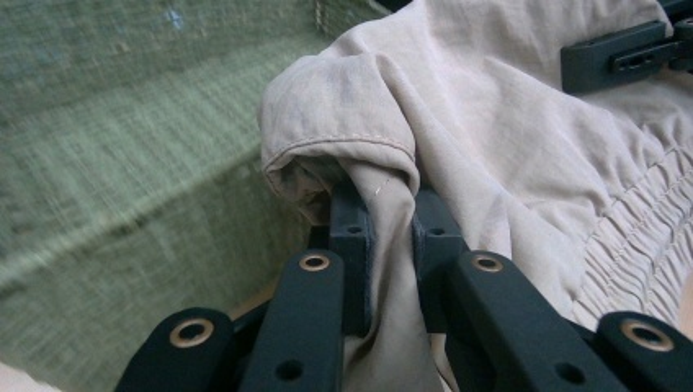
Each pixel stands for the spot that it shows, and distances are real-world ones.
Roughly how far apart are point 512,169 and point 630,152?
6.9 centimetres

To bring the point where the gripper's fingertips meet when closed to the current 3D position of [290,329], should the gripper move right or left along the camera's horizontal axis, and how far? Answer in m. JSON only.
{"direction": "left", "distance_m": 0.019}

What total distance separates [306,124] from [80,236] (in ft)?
0.77

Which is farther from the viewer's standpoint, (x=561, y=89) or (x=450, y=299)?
(x=561, y=89)

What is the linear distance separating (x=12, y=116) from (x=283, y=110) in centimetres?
32.2

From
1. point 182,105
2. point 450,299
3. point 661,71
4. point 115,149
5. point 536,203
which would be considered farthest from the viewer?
point 182,105

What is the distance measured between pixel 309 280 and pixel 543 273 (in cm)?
8.3

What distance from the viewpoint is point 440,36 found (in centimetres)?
18.8

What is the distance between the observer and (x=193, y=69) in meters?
0.38

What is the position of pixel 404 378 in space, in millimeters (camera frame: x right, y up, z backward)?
(13, -42, -81)

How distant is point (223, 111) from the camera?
0.35 m

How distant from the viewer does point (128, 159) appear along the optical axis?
0.30 metres

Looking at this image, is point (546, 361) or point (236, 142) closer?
point (546, 361)

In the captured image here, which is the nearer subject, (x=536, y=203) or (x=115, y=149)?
(x=536, y=203)

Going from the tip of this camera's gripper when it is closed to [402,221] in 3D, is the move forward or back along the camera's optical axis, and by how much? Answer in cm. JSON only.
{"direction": "back", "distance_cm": 2.3}

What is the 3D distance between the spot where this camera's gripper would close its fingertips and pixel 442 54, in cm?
11.9

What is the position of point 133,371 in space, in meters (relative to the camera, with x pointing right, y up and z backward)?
(-0.032, -0.026, -0.053)

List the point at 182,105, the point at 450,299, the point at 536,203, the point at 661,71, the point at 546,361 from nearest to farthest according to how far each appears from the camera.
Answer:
the point at 546,361
the point at 450,299
the point at 536,203
the point at 661,71
the point at 182,105

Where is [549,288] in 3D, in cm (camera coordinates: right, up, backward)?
(6.3, -2.9, -11.0)

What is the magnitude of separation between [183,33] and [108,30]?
6.8 centimetres

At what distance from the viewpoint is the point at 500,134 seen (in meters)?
0.18

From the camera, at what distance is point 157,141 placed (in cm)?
31.4

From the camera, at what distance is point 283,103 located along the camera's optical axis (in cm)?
11.3

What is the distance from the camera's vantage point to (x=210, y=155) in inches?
12.30

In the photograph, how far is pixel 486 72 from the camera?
190 millimetres

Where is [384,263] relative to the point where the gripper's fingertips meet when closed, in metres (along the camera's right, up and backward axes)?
(0.000, -0.009, 0.024)

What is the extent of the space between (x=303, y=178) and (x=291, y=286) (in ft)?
0.17
